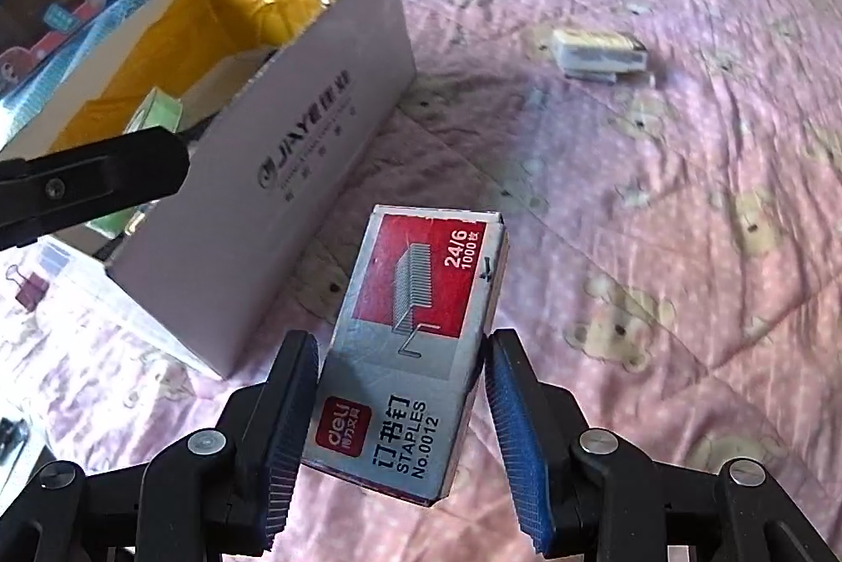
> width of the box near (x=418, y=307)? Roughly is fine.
Roughly 4 centimetres.
